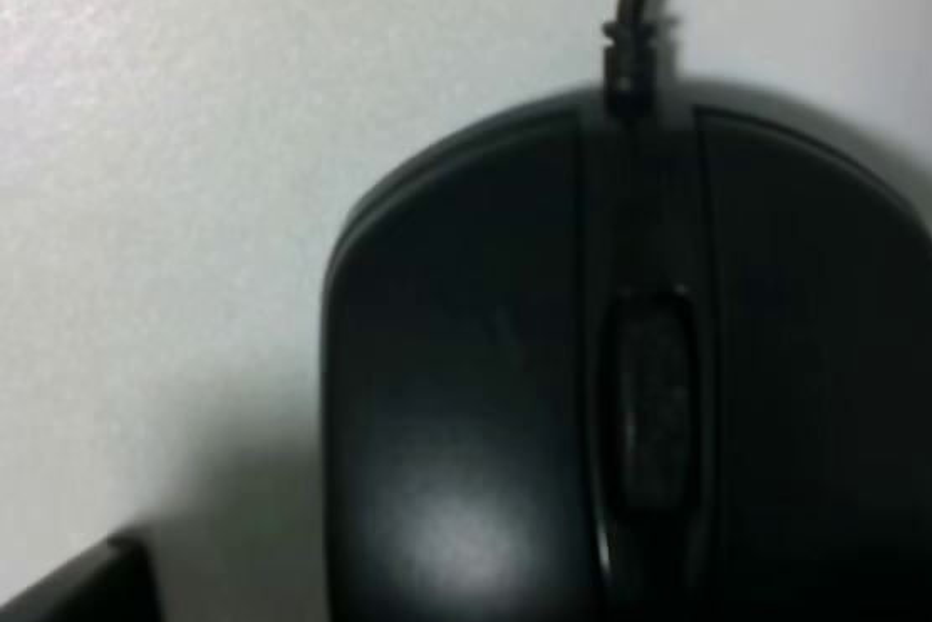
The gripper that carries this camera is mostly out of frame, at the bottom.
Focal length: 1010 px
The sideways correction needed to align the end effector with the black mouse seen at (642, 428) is 5 mm right.
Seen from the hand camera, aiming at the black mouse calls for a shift up.
